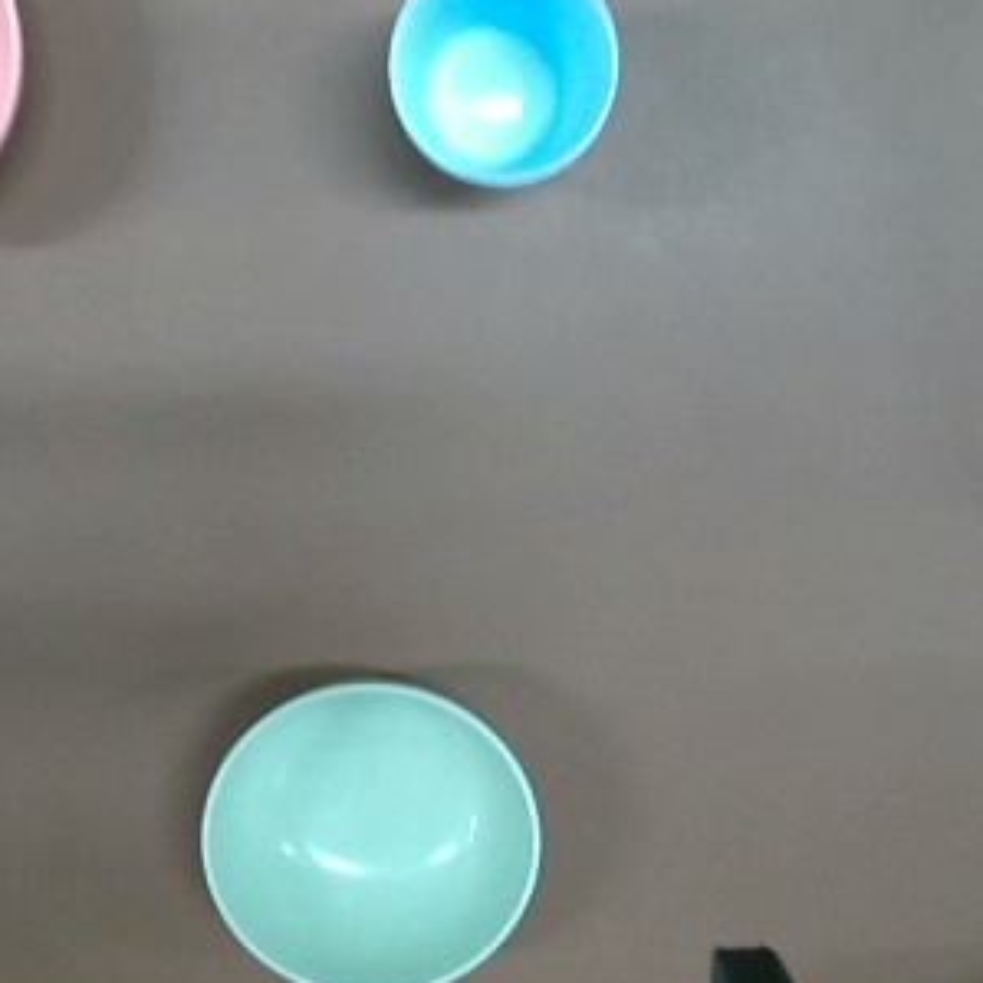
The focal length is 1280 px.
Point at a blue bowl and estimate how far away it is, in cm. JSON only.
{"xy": [501, 47], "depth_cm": 49.1}
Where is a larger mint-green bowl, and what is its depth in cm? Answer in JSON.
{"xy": [369, 836], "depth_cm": 55.8}
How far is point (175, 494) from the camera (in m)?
0.536
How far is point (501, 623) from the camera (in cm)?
54.7
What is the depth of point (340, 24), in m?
0.500
